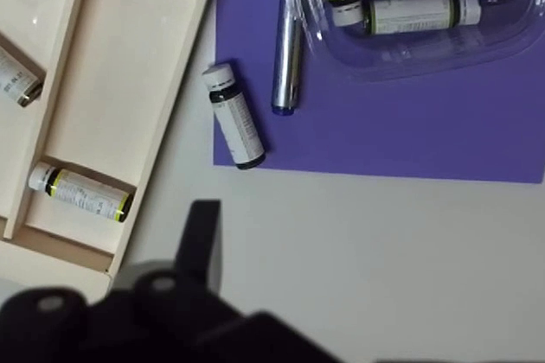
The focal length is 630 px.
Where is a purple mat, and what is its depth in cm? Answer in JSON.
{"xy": [454, 140], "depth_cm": 48.7}
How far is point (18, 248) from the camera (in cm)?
50.6
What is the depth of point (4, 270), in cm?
51.9
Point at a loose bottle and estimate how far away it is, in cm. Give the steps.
Pixel: (239, 123)
Opposite edges: (213, 64), (252, 166)
Size in pixels = √((252 - 213)² + (166 - 64)²) = 109 px
True size ≈ 8.0 cm
Distance = focal length × true size / size in pixels = 630 × 8.0 / 109 = 46.2 cm
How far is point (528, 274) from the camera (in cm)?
53.3
